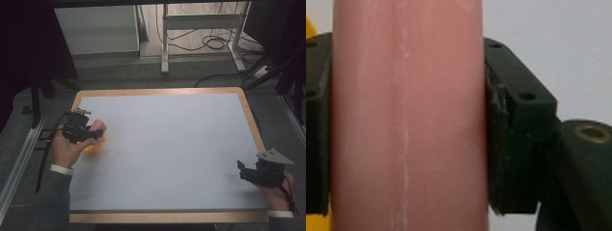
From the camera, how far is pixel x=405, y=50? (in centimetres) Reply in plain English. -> Estimated at 8.0 centimetres.
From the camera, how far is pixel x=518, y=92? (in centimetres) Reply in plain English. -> Estimated at 8.5 centimetres.
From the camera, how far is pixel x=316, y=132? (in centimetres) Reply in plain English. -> Estimated at 7.7 centimetres.
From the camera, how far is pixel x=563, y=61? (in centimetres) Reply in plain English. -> Estimated at 25.7 centimetres.
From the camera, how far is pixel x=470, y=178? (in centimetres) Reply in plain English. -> Estimated at 8.3 centimetres.
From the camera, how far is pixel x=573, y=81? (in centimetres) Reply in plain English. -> Estimated at 25.5 centimetres.
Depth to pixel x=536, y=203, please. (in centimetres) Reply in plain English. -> Around 9.0 centimetres.
